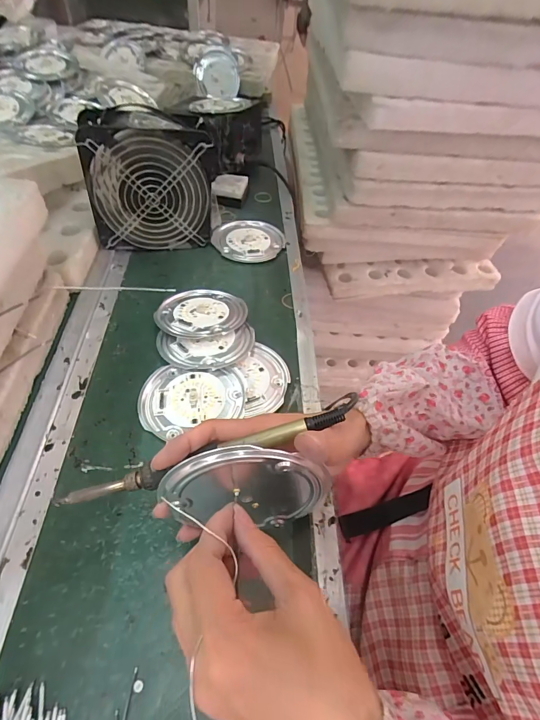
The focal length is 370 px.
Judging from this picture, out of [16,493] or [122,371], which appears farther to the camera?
[122,371]

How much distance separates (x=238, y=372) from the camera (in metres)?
0.39

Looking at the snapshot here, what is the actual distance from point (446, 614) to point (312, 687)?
0.20 meters

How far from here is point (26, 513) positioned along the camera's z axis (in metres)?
0.28

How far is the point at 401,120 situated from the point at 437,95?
48mm

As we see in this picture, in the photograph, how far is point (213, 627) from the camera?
14.8 cm

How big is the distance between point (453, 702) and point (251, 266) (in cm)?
50.3

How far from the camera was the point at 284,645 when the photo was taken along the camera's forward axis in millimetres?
150

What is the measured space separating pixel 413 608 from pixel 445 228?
1.986 ft

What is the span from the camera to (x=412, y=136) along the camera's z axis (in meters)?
0.56

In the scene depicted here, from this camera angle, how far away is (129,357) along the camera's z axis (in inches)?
15.71

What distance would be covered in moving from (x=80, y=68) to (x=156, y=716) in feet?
3.13

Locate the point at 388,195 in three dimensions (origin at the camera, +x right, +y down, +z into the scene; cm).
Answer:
(18.9, -26.3, 62.8)

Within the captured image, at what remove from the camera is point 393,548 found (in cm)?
36.2

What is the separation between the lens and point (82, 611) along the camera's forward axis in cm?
24.1

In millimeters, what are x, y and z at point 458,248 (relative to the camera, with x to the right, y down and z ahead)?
(349, -205, 722)

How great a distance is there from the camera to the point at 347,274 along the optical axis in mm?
785

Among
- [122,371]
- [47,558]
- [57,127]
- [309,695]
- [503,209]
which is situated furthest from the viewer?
[503,209]

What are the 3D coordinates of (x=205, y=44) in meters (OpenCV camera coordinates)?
(-0.172, -0.814, 1.010)

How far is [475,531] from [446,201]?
1.865 ft

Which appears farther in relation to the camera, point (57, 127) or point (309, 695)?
point (57, 127)

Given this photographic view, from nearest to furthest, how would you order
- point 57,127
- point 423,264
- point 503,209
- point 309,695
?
point 309,695 → point 57,127 → point 503,209 → point 423,264

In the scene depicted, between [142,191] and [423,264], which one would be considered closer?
[142,191]
